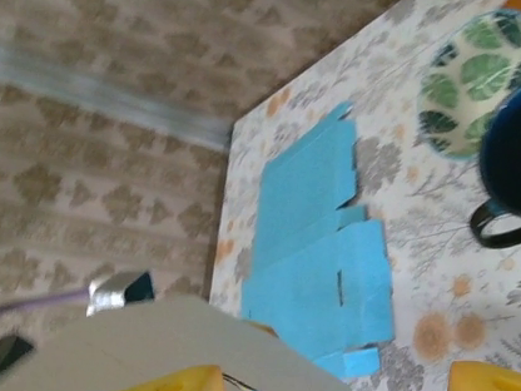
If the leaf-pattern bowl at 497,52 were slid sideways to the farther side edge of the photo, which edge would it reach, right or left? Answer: Left
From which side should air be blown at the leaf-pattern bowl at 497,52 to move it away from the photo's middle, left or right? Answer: Left
